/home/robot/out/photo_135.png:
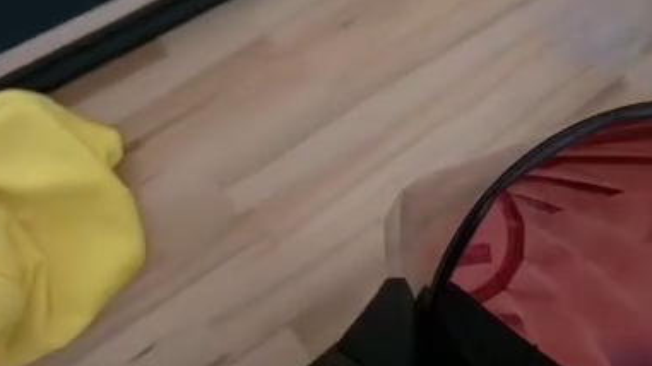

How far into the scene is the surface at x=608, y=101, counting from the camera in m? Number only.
0.545
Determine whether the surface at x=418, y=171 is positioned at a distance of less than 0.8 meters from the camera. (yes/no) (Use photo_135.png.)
Yes.
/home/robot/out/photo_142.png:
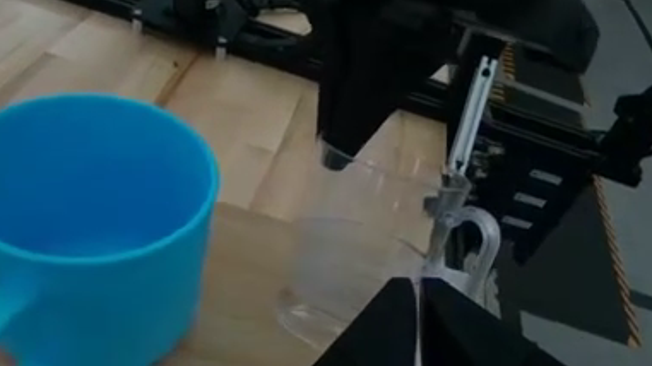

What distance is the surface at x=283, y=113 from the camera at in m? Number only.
0.678
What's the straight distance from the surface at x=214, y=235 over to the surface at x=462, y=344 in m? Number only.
0.248
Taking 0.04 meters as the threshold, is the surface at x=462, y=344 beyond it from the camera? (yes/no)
Yes.
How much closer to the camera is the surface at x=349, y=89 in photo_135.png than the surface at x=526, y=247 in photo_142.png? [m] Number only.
0.340
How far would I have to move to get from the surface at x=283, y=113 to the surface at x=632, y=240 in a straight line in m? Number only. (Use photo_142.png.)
1.933
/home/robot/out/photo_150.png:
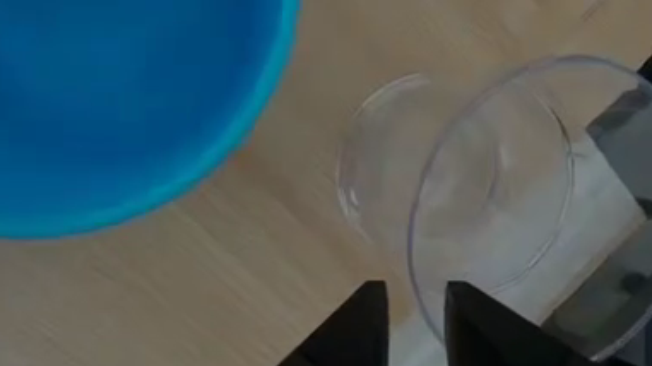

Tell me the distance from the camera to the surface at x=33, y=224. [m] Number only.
0.091
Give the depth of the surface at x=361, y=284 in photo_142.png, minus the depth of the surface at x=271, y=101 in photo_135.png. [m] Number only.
-0.160
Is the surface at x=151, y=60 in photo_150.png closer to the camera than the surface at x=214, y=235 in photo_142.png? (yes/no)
Yes.
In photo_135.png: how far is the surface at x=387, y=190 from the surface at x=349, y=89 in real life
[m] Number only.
0.093
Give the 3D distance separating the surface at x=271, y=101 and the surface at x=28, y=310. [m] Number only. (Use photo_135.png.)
0.235
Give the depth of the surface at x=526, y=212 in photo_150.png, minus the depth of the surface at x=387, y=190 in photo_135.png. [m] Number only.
-0.269
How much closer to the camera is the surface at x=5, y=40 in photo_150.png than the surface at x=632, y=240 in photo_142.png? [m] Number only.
1.944
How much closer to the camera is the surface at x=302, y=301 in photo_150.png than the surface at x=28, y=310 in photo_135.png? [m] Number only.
0.188
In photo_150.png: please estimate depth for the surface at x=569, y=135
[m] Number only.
0.207
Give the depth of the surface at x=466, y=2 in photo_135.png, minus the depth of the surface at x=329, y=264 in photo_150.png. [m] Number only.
0.328
